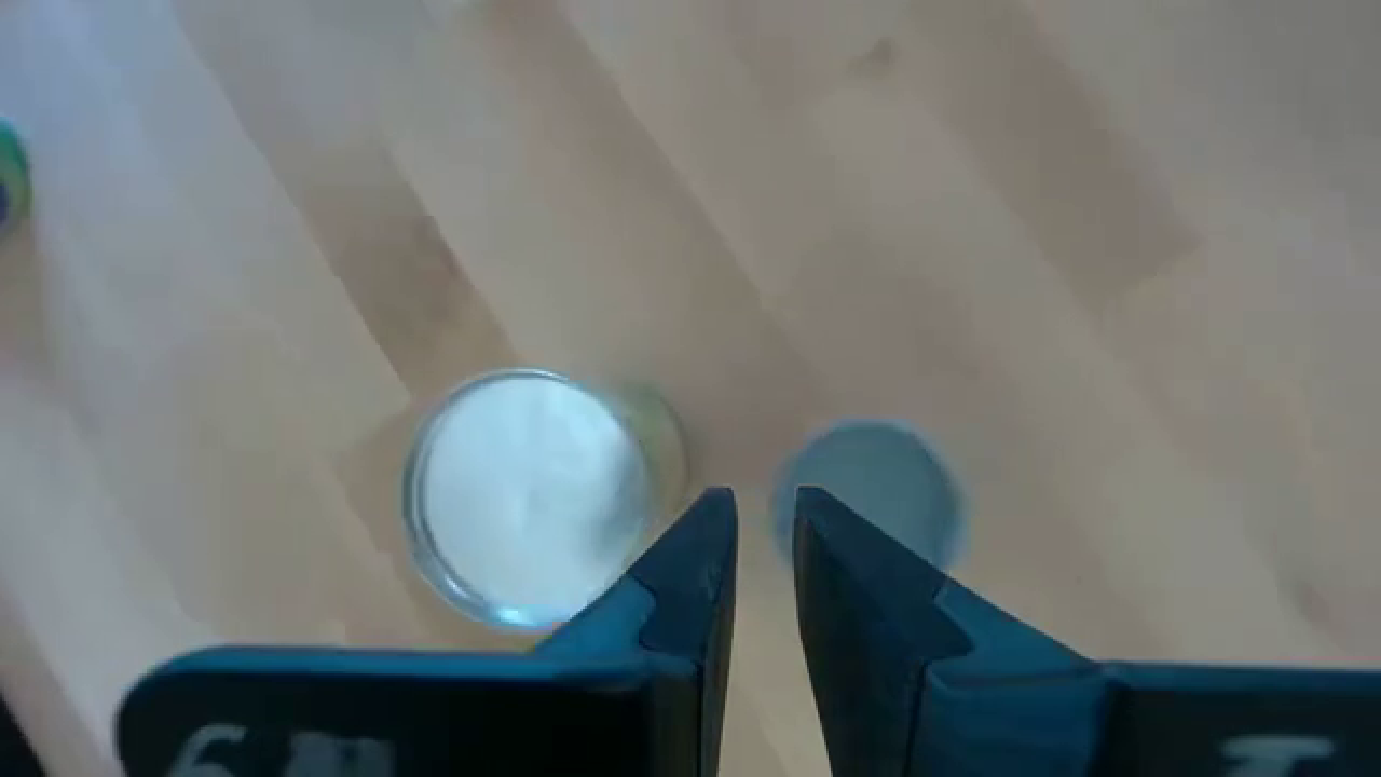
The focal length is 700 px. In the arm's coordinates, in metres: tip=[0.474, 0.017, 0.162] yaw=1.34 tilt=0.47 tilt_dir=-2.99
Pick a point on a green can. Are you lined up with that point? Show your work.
Green can: at (11, 208)
Going straight down, the gripper lands at: (803, 480)
Gap right in the image ≈ -0.349 m
Gap up in the image ≈ 0.120 m
Image right, in the arm's axes = (cos(yaw), sin(yaw)) = (cos(1.34), sin(1.34)) = (0.229, 0.973)
Image up, in the arm's axes = (-sin(yaw), cos(yaw)) = (-0.973, 0.229)
Move = gap right × image right + gap up × image up = -0.349 × (0.229, 0.973) + 0.120 × (-0.973, 0.229) = (-0.197, -0.312) m
New position = tip + move = (0.474, 0.017) + (-0.197, -0.312) = (0.277, -0.295) m
Distance to move = √((-0.197)² + (-0.312)²) = 0.369 m
Lined up (within 0.02 m)? 0.369 ≥ 0.02, so no
